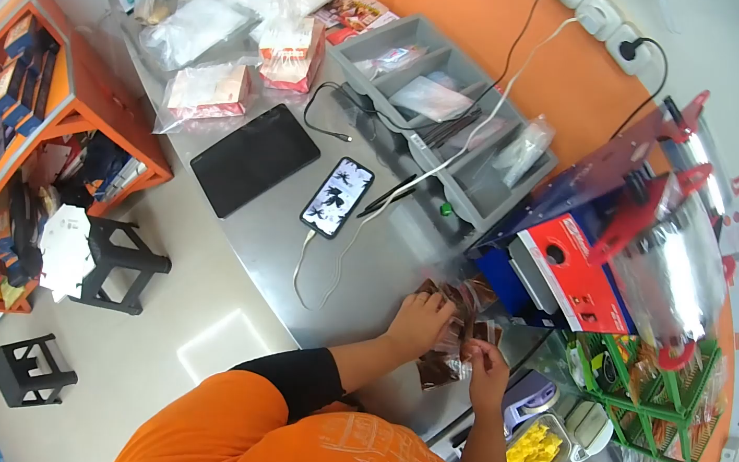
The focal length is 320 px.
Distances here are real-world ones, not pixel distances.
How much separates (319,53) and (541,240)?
602 mm

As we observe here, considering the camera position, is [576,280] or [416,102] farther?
[416,102]

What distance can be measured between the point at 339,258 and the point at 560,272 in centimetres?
39.9

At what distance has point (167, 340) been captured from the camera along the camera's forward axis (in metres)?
1.447

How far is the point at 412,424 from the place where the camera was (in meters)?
0.595

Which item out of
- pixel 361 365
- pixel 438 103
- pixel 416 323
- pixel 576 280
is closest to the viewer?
pixel 576 280

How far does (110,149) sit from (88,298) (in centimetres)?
74.8

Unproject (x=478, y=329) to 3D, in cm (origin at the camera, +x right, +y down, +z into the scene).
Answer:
(22.9, 20.2, 61.5)

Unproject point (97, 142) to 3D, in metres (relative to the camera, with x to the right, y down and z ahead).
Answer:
(-1.333, -0.447, 1.115)

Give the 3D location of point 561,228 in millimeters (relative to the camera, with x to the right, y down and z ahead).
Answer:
(245, -2, 355)

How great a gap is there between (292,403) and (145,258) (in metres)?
0.903

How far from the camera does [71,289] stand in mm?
776

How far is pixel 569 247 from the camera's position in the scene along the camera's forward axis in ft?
1.175

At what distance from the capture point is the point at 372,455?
0.250 meters

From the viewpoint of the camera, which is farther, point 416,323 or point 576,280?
point 416,323

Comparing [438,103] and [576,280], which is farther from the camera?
[438,103]

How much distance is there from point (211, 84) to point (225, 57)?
171mm

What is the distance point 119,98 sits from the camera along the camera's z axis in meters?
1.128

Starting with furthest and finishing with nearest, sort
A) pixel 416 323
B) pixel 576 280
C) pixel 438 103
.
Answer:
pixel 438 103 → pixel 416 323 → pixel 576 280

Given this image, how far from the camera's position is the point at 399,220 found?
6.329ft

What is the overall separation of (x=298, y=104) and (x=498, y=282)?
598mm

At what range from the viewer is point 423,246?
73.66 inches

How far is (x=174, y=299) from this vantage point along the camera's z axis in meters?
1.398
